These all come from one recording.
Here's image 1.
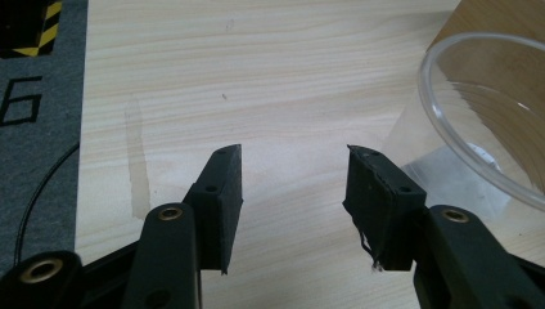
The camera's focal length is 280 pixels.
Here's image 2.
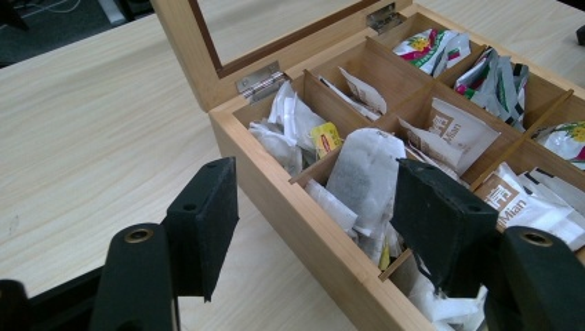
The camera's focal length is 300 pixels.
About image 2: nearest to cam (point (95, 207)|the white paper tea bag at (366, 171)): The white paper tea bag at (366, 171)
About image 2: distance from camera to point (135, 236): 0.068 m
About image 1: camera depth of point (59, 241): 0.720 m
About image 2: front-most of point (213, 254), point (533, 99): Point (213, 254)
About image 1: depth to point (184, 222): 0.067 m
